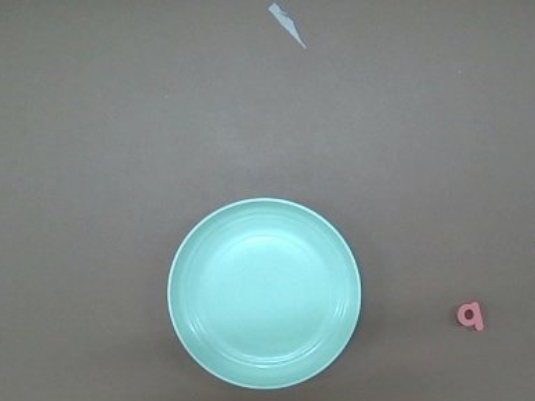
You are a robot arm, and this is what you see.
What's the z-distance of the green plate from the camera? I need it in millimeters. Roughly is fine. Don't use digits. five hundred sixty-nine millimetres
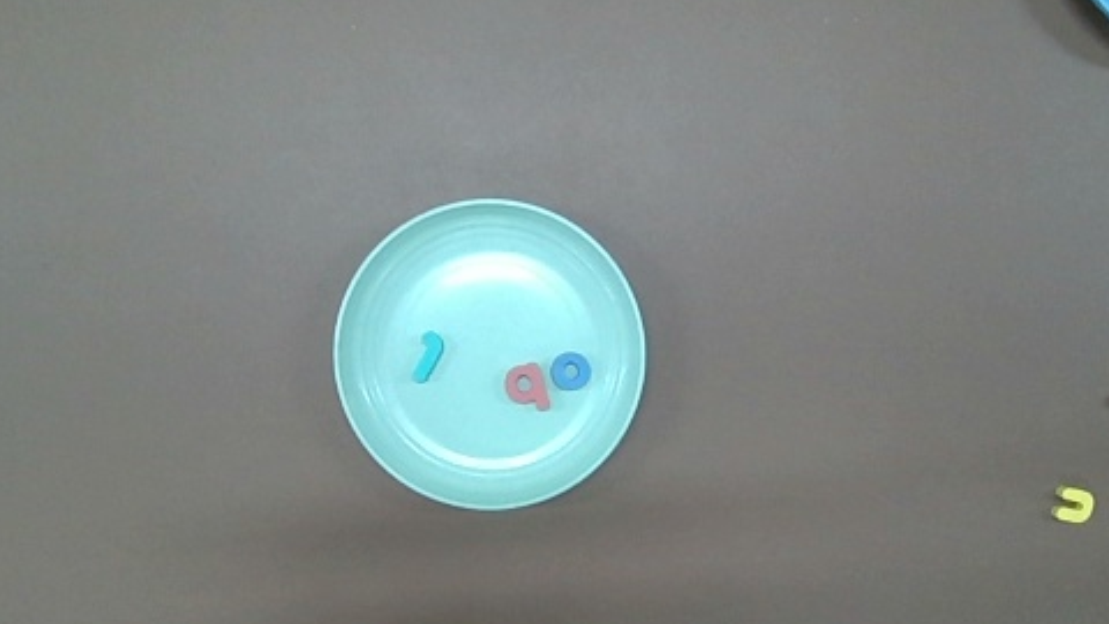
What's the z-distance of the green plate from the camera? I need it in millimeters. Roughly is fine. Don't use digits. five hundred eighty-eight millimetres
